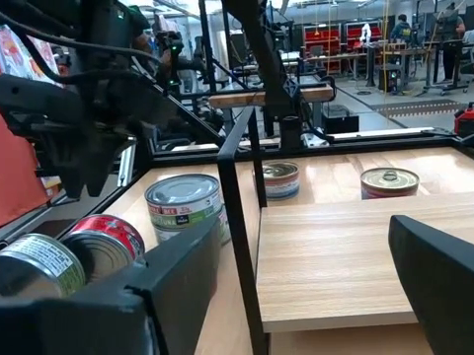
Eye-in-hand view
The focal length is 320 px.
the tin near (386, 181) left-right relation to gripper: Right
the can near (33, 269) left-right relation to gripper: Left
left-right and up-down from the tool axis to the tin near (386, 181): Right 15.5 cm; down 11.8 cm
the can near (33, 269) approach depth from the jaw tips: 15.1 cm
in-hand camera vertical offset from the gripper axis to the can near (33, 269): Down 12.8 cm
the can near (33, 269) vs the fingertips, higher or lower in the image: Lower
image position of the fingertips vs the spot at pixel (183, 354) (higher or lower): Higher
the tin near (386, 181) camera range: 48.0 cm
